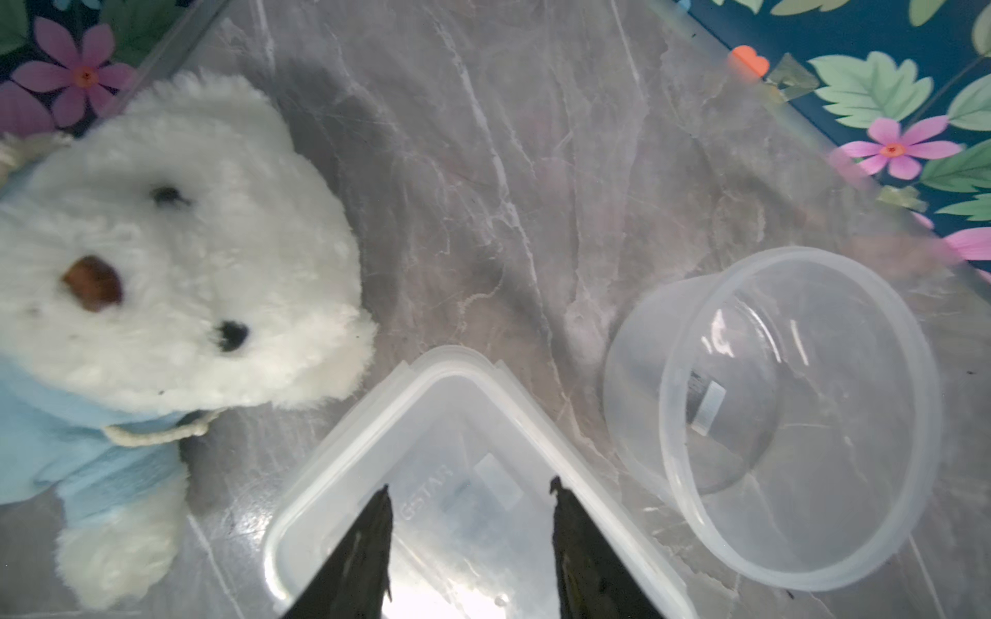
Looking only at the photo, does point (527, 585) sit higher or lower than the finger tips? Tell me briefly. Point (527, 585) is lower in the photo.
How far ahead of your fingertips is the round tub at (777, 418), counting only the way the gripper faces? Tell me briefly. The round tub at (777, 418): 5.3 inches.
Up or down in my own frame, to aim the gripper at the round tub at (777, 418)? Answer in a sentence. To aim directly at the round tub at (777, 418), the end effector must shift, in its own frame, down.
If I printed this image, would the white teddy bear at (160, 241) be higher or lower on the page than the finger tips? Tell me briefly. The white teddy bear at (160, 241) is higher in the image.
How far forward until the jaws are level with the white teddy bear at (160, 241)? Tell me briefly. The white teddy bear at (160, 241): 2.0 inches.
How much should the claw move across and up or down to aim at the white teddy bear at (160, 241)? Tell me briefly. About 4.2 inches to the left and 2.2 inches up.
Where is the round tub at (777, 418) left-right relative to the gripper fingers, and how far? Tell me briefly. Best guess: 8.8 inches to the right.
